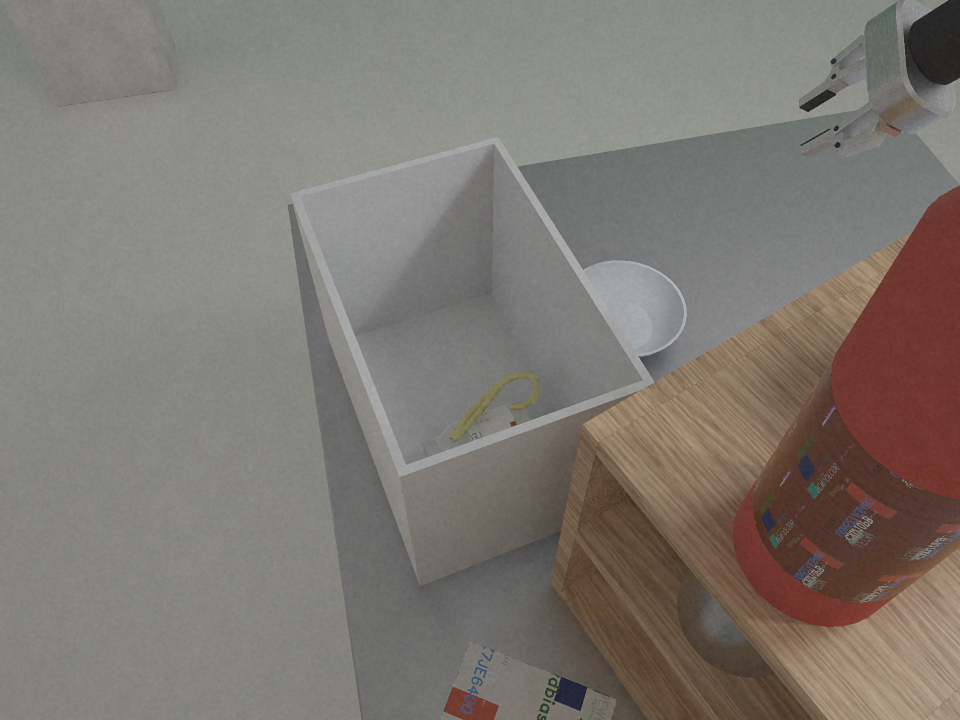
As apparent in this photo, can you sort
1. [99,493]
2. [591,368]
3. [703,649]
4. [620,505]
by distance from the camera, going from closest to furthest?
[703,649], [620,505], [591,368], [99,493]

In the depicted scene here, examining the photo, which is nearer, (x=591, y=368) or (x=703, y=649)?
(x=703, y=649)

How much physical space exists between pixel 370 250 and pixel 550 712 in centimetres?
45.1

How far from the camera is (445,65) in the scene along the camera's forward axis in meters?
2.230

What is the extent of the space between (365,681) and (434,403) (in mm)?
281

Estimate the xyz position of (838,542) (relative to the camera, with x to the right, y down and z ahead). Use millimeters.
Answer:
(158, 81, 351)

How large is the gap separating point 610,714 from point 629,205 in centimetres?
60.9

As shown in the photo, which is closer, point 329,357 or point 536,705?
point 536,705

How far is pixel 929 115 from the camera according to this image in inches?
22.37

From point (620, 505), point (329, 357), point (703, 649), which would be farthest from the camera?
point (329, 357)

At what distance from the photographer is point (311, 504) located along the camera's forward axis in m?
1.466

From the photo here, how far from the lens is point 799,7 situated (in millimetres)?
2391

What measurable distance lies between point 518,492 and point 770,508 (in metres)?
0.280

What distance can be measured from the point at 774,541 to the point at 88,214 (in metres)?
1.903

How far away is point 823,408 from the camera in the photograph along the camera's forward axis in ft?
1.079

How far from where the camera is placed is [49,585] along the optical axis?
4.528 ft

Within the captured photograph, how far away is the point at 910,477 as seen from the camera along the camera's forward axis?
29.6 cm

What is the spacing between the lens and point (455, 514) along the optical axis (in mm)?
629

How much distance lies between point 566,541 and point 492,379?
260 mm

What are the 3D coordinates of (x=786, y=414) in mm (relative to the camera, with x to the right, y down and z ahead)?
(191, 34, 495)

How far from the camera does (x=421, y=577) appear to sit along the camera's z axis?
2.324 ft

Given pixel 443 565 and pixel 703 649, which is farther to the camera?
pixel 443 565

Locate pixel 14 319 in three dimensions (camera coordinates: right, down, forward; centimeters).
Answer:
(-100.5, -8.7, 171.6)
